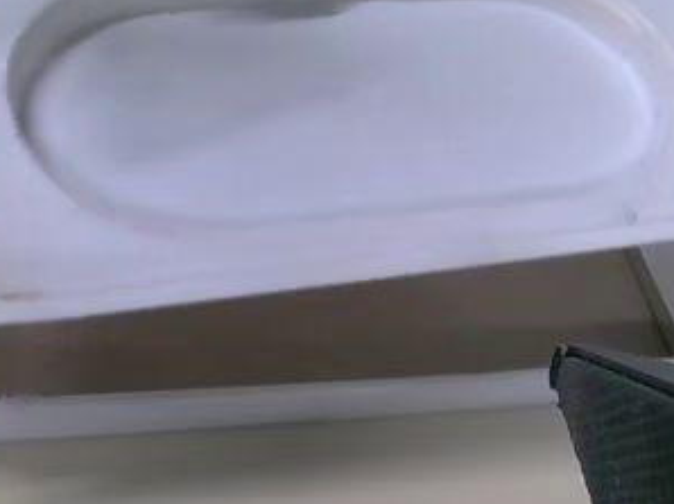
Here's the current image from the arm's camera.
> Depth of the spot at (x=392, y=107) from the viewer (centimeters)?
roughly 18.8 cm
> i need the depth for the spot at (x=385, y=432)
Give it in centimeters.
roughly 19.1 cm
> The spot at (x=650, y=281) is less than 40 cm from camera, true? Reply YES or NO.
YES
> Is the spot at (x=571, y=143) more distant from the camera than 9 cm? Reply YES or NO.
YES
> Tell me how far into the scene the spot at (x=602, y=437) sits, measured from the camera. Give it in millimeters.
roughly 96 mm
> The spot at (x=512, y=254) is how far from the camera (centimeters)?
roughly 16.8 cm
